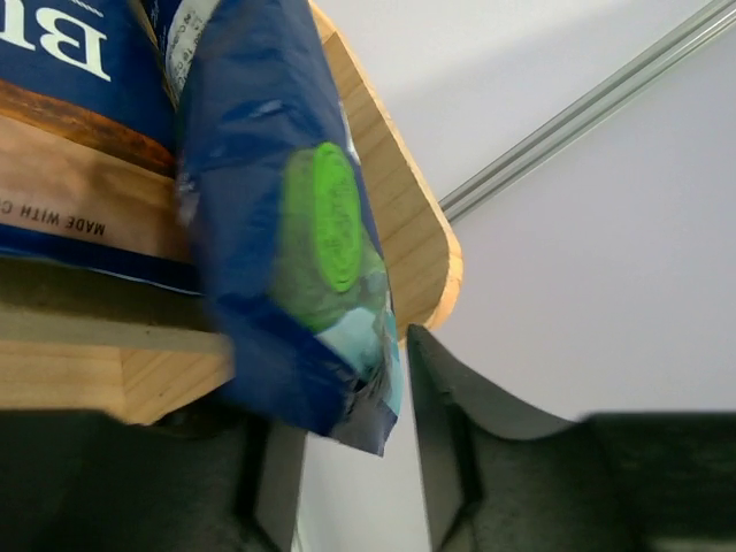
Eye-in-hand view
For the surface at 526,398 and the green-marked bag at 312,254, which is farther from the camera?
A) the green-marked bag at 312,254
B) the surface at 526,398
Answer: B)
How much further away from here is the surface at 116,301 than the surface at 286,247?
A) 6 centimeters
B) 17 centimeters
C) 4 centimeters
D) 10 centimeters
Answer: C)
depth of the surface at 698,25
A) 83 centimeters
B) 54 centimeters
Answer: B)
Which one is more distant from the lens: the surface at 526,219 or the surface at 683,338?
A) the surface at 683,338
B) the surface at 526,219
Answer: B)
